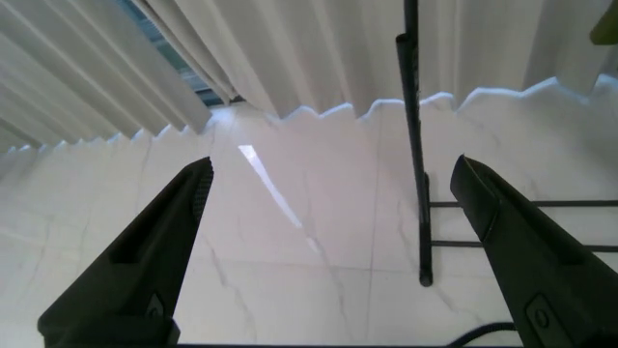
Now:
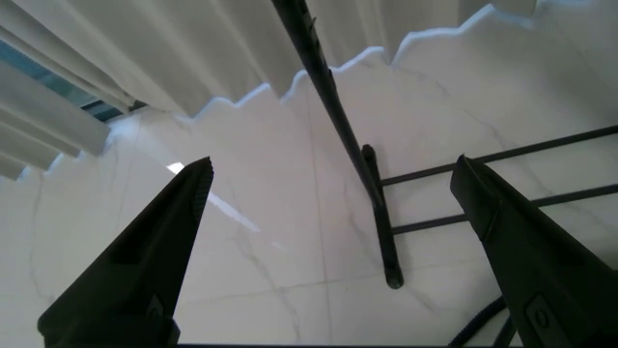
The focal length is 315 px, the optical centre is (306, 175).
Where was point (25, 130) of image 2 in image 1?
[152, 103]
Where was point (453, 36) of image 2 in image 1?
[515, 98]
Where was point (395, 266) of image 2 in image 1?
[429, 269]
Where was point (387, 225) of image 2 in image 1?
[428, 238]
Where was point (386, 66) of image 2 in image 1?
[452, 111]
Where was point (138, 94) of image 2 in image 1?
[243, 91]
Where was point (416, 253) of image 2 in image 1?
[447, 264]
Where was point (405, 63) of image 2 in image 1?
[469, 111]
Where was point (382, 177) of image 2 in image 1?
[431, 200]
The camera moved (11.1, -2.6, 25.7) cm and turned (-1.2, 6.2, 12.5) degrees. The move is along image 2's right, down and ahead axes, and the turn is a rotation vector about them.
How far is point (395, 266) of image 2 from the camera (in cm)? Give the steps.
In image 1: (429, 269)
Lens distortion: small
Without the rotation = (429, 269) rotated by (1.2, -6.2, -12.5) degrees = (407, 235)
Disparity in y = 235 - 266 = -31 px
Pixels from centre = 235 - 175 = 60 px
Depth = (focal length * move down - pixels from centre * move ahead) / disparity = (315 * (-2.6) - 60 * 25.7) / (-31) = (-819 - 1542) / (-31) = -2361 / (-31) = 76.2 cm
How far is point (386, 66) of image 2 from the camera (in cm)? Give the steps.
In image 1: (452, 111)
Lens distortion: small
Without the rotation = (452, 111) rotated by (1.2, -6.2, -12.5) degrees = (396, 81)
Disparity in y = 81 - 66 = 15 px
Pixels from centre = 81 - 175 = -94 px
Depth = (focal length * move down - pixels from centre * move ahead) / disparity = (315 * (-2.6) - (-94) * 25.7) / 15 = (-819 - (-2415.8)) / 15 = 1596.8 / 15 = 106.5 cm
